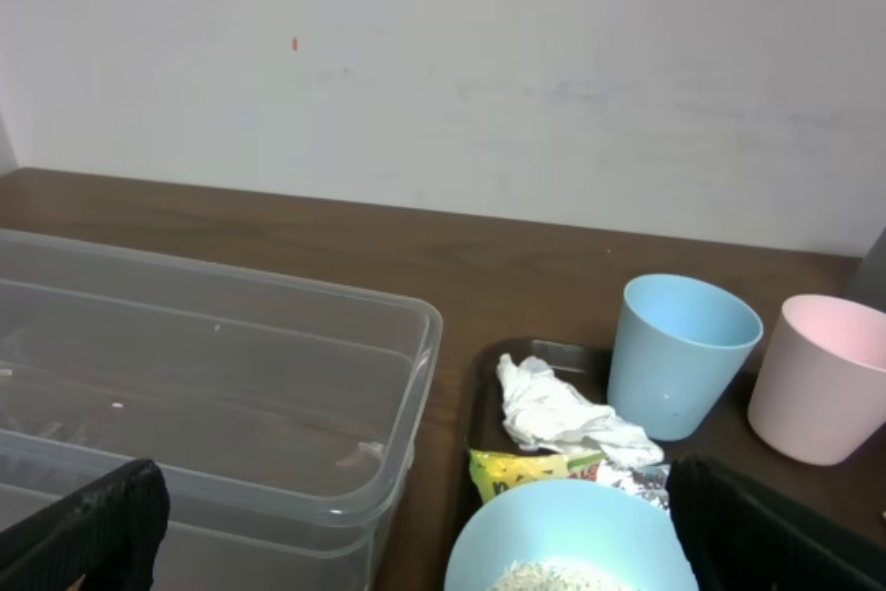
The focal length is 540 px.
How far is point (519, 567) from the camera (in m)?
0.230
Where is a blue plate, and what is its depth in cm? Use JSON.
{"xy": [557, 517], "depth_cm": 23.8}
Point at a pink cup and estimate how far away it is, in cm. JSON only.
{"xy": [849, 361], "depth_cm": 27.1}
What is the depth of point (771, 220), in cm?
57.7
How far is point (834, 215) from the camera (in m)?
0.567
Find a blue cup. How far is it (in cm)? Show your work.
Location: (688, 343)
Endpoints: (621, 316), (725, 388)
Size in pixels = sqrt((725 - 621)^2 + (388 - 316)^2) = 126 px
Physical size: about 6.9 cm
Depth = focal length * physical size / size in pixels = 540 * 6.9 / 126 = 29.6 cm
